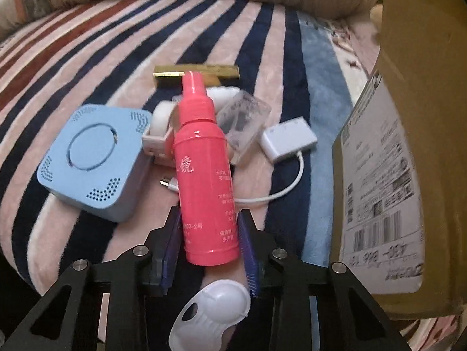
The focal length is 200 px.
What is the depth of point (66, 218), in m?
0.122
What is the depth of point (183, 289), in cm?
10.6
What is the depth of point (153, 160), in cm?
14.5
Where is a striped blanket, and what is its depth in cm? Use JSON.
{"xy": [96, 52], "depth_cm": 23.7}
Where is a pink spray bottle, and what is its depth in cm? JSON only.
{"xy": [201, 159], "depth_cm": 10.8}
